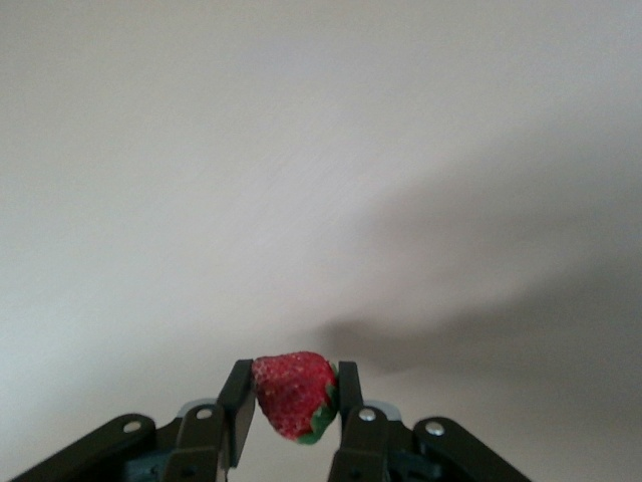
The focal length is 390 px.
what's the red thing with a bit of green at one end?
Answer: It's a strawberry, possibly a fake one.
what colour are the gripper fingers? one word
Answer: Black
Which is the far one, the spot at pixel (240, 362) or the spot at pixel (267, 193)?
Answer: the spot at pixel (267, 193)
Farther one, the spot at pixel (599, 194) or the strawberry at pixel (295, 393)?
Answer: the spot at pixel (599, 194)
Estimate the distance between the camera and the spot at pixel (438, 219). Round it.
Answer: 18 centimetres
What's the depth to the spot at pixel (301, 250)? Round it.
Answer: 20 centimetres
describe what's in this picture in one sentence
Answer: A black two-finger gripper is holding a strawberry in front of a plain, pale surface with a soft shadow on the right.
